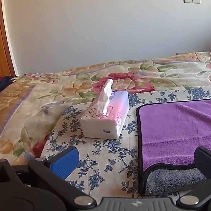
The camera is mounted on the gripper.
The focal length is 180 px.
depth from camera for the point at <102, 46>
Approx. 165.6 centimetres.

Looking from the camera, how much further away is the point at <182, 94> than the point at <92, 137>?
Approx. 11.8 centimetres.

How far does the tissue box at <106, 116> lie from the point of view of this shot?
Approx. 39.6 centimetres.

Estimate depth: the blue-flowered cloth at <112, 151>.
Approx. 37.1 centimetres.

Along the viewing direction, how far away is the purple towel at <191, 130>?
Approx. 37.2 centimetres.

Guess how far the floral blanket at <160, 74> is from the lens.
Approx. 79.8 centimetres.

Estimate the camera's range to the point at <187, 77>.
Approx. 70.7 centimetres.

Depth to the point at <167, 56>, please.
Approx. 162.8 centimetres.

